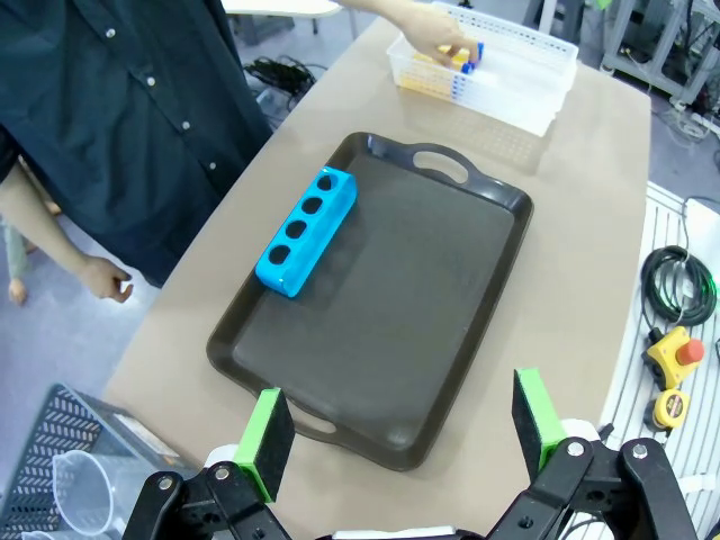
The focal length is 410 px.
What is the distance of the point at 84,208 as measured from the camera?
54.4cm

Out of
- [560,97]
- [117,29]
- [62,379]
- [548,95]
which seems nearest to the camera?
[117,29]

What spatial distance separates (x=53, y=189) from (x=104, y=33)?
27.3 centimetres

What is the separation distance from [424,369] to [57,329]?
1.86m

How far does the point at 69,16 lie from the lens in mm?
339

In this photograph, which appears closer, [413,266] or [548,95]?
[413,266]

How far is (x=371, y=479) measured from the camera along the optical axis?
0.42m

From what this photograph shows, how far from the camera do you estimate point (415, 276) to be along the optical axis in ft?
1.67

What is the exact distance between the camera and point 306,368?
1.549ft

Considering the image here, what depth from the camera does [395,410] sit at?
17.54 inches

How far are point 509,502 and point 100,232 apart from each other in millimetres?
726

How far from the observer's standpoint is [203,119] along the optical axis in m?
0.60

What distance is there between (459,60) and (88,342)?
1761 millimetres

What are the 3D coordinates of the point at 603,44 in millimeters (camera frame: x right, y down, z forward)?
(1430, -1375, 1844)

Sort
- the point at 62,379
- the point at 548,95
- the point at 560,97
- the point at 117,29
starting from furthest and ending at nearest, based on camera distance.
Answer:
the point at 62,379, the point at 548,95, the point at 560,97, the point at 117,29

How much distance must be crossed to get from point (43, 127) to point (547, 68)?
836mm

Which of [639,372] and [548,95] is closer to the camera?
[639,372]

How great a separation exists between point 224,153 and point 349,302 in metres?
0.38

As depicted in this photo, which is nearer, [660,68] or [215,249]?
[215,249]

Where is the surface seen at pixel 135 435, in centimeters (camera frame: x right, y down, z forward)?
(-25.5, 17.9, 38.6)

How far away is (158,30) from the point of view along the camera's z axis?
0.46 meters

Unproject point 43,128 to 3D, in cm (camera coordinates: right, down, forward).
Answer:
(-42.4, -19.6, 39.8)

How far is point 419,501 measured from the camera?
0.41 m
